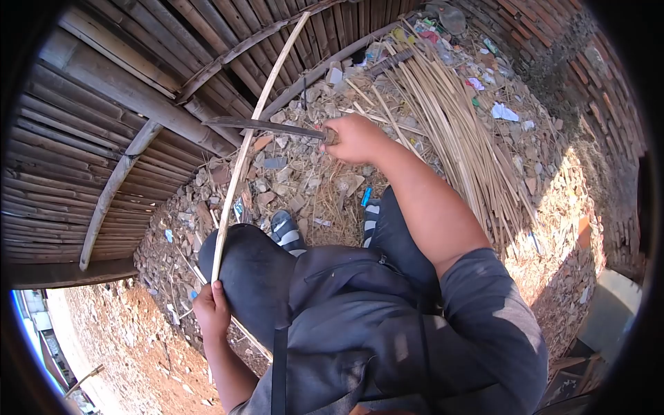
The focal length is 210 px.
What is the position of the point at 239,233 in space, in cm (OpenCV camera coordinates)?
(-17.7, 5.7, 39.4)

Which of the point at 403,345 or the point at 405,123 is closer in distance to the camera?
the point at 403,345

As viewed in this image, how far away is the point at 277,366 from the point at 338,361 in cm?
7.8

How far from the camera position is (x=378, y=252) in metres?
0.380

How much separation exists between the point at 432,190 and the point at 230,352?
483 millimetres

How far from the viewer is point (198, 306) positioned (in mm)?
320

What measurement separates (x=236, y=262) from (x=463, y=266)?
38.7 centimetres

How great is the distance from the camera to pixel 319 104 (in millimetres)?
779

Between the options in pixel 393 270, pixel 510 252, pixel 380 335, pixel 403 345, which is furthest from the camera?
pixel 510 252

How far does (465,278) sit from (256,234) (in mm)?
386

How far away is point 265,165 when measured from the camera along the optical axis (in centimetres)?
77.5

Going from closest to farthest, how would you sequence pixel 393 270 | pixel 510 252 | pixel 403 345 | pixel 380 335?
pixel 403 345, pixel 380 335, pixel 393 270, pixel 510 252

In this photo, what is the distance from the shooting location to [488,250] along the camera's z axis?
0.802 feet

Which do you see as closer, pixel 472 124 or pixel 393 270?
pixel 393 270

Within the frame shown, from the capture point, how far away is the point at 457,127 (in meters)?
0.687

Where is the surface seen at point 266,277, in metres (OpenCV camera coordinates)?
(-0.120, 0.140, 0.382)

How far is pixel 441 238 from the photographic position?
28.3 cm

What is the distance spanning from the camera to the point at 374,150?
0.330 m

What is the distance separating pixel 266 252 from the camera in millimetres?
414

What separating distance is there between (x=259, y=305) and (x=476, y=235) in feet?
1.307

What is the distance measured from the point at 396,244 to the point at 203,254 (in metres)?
0.390

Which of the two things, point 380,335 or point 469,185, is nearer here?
point 380,335

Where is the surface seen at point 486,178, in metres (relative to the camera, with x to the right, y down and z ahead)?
(0.600, -0.098, 0.646)
